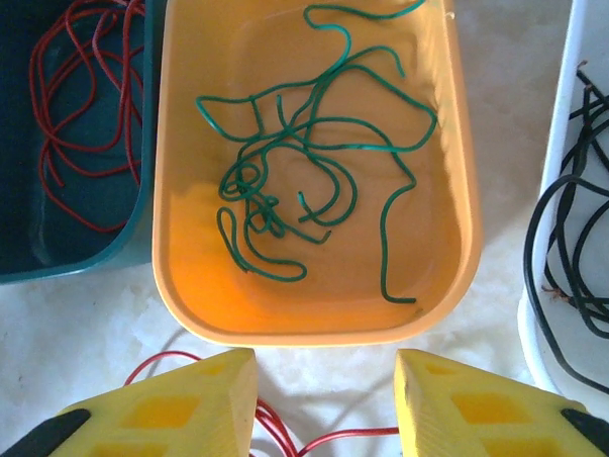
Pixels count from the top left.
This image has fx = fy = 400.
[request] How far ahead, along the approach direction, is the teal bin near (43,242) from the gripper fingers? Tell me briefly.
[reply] To be level with the teal bin near (43,242), the gripper must still advance 20.0 centimeters.
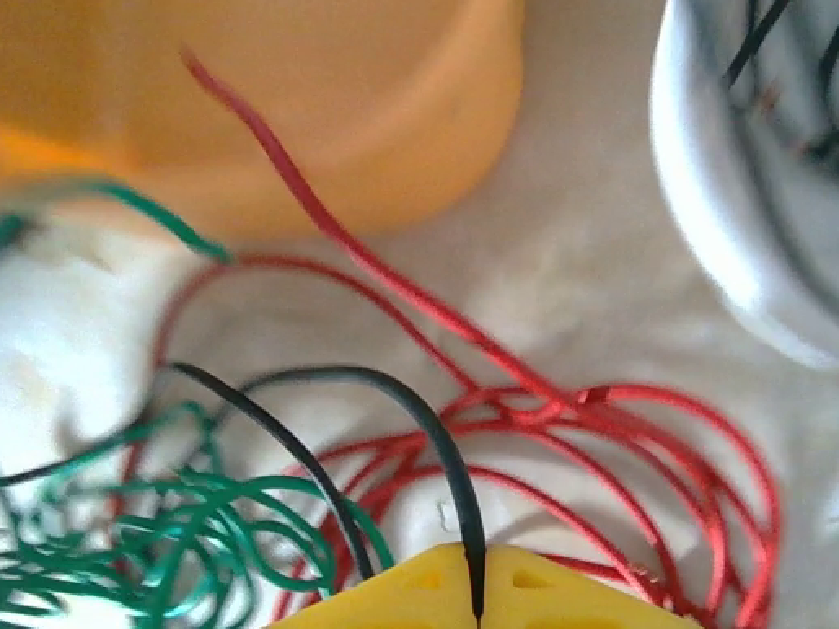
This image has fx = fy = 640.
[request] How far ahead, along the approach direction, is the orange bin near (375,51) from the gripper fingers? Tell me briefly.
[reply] To be level with the orange bin near (375,51), the gripper must still advance 13.7 centimeters.
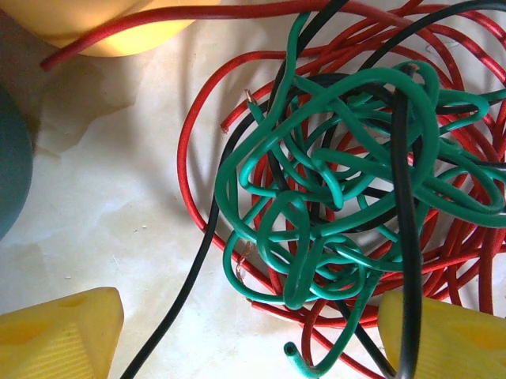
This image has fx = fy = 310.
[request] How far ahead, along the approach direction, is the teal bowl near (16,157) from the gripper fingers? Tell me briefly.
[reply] To be level with the teal bowl near (16,157), the gripper must still advance 2.4 centimeters.
